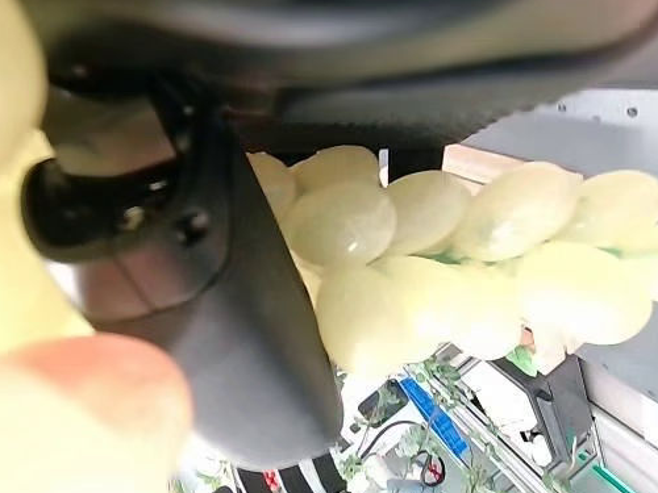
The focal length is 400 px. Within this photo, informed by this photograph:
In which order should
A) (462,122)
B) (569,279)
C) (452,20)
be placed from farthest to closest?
(569,279)
(462,122)
(452,20)

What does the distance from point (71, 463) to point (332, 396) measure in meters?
0.059

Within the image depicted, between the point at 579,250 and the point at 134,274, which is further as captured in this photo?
the point at 579,250

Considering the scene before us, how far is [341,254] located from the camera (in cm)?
9.2

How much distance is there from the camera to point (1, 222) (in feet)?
0.220

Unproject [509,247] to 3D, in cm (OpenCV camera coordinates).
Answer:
(4.7, 0.0, 10.7)

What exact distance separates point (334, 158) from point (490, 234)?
45 millimetres

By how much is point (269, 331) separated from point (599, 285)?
0.292 feet

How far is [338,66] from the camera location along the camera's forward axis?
51mm

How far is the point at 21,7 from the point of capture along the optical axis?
0.123 ft

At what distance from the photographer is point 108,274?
52mm

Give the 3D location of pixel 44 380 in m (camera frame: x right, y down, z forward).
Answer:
(-0.030, 0.014, 0.039)

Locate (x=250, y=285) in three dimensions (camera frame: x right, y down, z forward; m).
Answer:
(-0.013, 0.006, 0.063)

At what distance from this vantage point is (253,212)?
0.206 feet

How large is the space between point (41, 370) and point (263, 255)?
0.034m

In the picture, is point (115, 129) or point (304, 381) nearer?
point (115, 129)

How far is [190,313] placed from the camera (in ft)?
0.195

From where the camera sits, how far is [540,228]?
108 mm

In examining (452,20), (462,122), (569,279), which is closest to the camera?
(452,20)

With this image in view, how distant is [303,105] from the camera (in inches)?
2.33

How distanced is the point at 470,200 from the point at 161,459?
0.095 m
